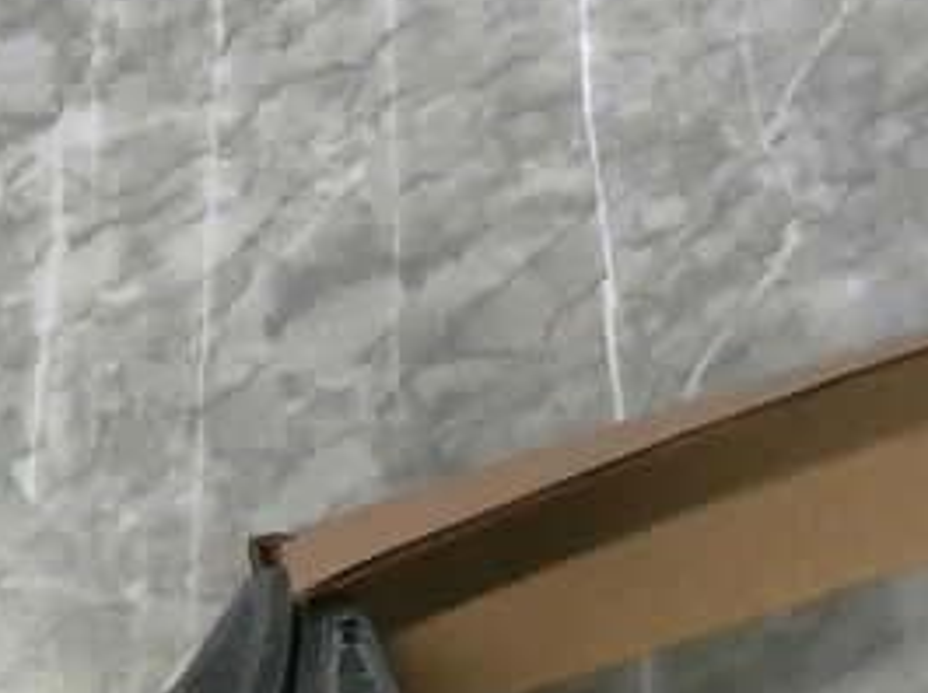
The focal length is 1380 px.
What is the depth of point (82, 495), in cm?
24.0
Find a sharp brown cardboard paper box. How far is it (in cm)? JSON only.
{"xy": [632, 537], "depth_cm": 15.3}
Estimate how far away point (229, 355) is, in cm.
25.0
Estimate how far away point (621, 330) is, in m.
0.259
